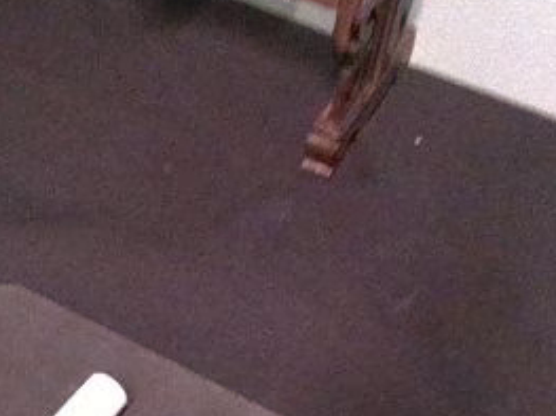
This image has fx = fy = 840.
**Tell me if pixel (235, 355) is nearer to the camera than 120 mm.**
nope

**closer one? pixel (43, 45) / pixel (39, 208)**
pixel (39, 208)

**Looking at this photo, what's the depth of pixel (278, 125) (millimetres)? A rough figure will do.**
375 mm

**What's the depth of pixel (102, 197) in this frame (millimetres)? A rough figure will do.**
333 mm

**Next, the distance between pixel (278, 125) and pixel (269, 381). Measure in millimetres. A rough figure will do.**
135 mm

